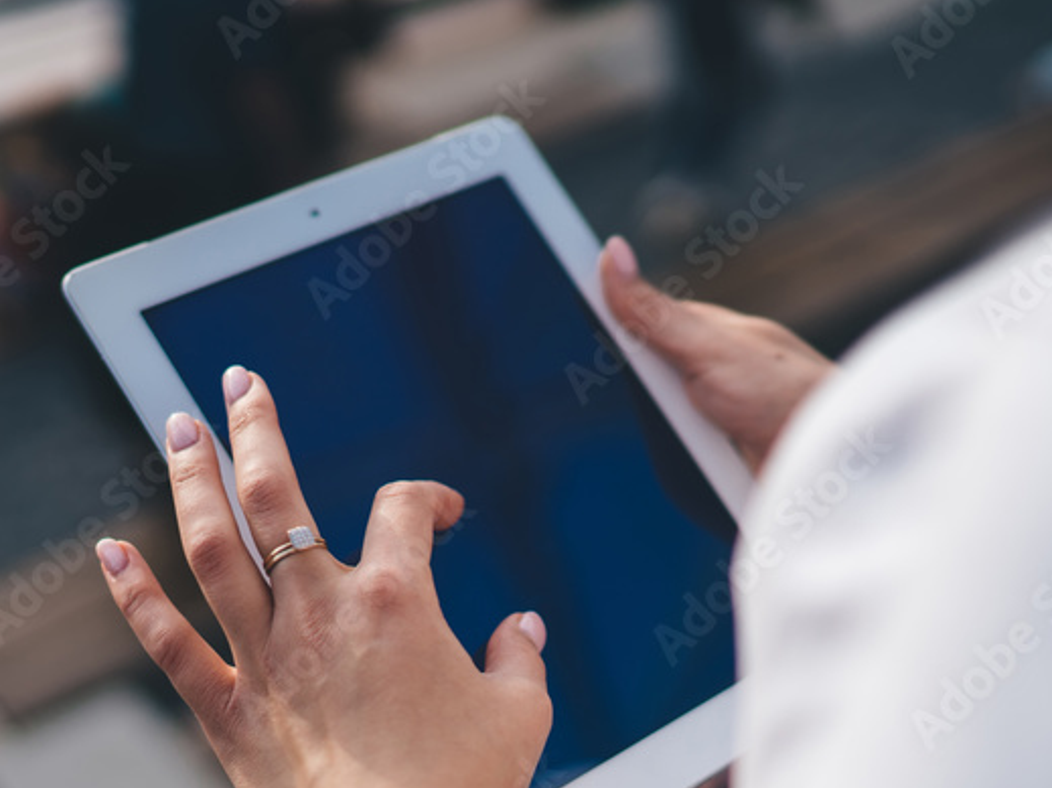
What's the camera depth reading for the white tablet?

Looks like 19.2 in.

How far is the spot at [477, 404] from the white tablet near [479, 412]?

0.1 in

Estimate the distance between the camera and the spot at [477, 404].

19.3 in.

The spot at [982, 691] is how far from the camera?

About 9.1 in from the camera.

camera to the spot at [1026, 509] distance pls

About 9.0 in from the camera.

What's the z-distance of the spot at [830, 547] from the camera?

Approximately 9.8 in.

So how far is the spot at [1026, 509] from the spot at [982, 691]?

About 1.0 in.

